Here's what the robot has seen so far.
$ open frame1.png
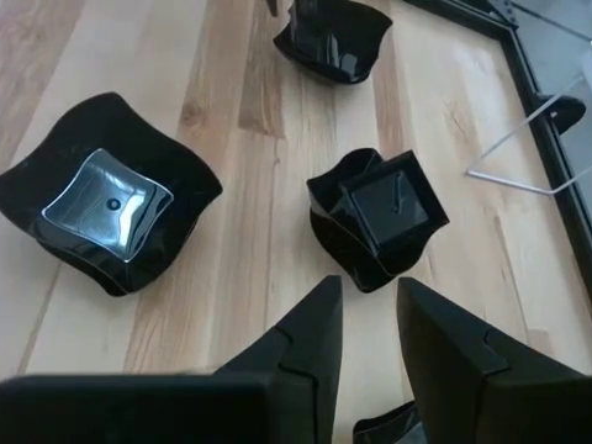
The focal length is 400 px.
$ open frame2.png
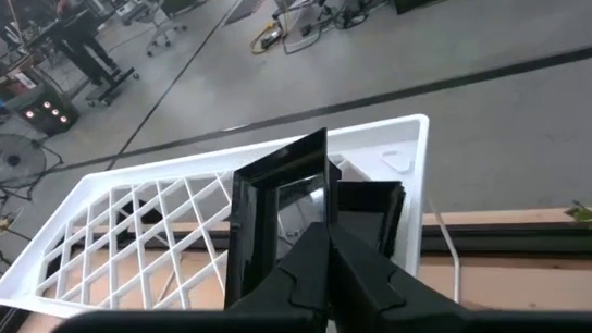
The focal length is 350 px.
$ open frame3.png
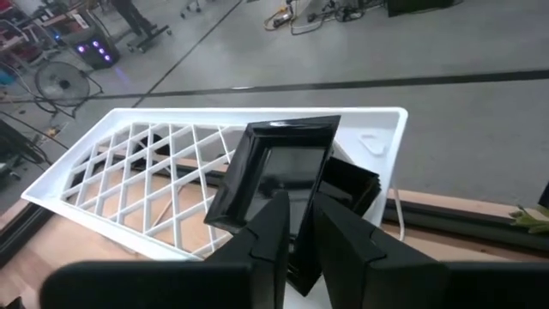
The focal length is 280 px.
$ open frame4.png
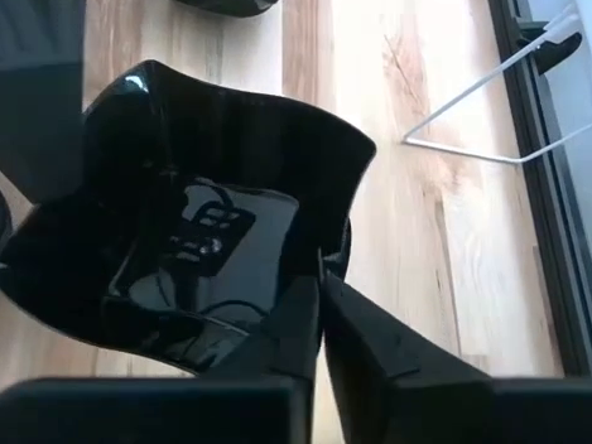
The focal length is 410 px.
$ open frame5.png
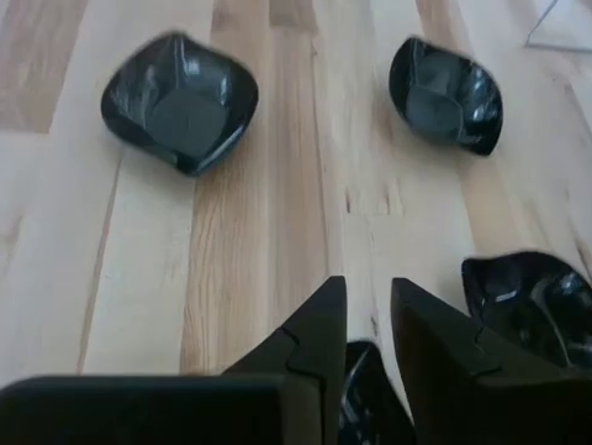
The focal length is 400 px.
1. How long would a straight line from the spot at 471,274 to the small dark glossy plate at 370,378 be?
84 millimeters
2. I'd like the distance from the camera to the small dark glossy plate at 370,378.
187 millimeters
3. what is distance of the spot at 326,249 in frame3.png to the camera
86 millimeters
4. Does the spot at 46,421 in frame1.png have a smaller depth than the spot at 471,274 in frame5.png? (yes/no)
Yes
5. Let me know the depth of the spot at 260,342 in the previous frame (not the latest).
69 millimeters
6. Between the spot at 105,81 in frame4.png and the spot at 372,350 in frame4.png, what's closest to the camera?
The spot at 372,350 in frame4.png
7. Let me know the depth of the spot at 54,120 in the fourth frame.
108 millimeters
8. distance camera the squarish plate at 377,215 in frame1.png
294 millimeters
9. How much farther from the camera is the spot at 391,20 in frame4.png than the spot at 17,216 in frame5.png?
133 millimeters
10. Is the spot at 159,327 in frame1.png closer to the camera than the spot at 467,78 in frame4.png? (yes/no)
Yes
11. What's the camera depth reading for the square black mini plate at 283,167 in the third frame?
131 millimeters
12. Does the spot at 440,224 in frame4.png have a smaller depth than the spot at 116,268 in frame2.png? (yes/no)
No
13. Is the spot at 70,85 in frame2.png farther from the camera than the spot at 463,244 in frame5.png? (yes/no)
Yes
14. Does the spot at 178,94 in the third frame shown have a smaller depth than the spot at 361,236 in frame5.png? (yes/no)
No
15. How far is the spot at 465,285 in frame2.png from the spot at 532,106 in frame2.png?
1446 millimeters
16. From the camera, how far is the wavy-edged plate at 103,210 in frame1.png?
246 millimeters
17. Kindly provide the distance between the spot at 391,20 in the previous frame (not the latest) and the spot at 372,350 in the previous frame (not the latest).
361 millimeters
